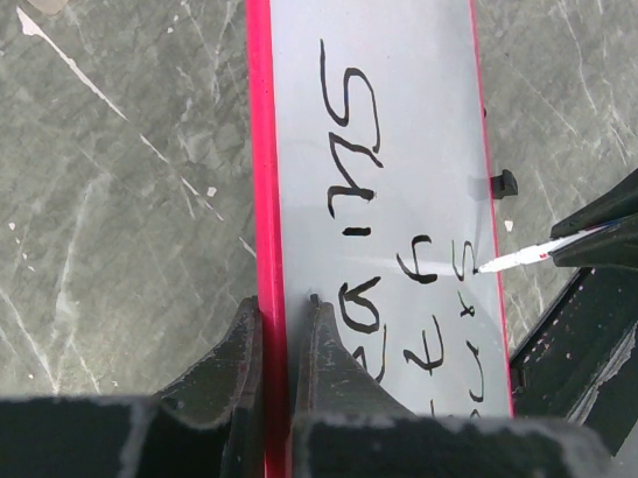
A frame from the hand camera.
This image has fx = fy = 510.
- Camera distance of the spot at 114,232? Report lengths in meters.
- Depth: 0.330 m.
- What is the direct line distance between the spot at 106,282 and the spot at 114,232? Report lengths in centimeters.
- About 3.3 cm, straight-line.
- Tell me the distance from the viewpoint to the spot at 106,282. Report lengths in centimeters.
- Maybe 32.4 cm.
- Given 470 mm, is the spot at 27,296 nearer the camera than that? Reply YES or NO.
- YES
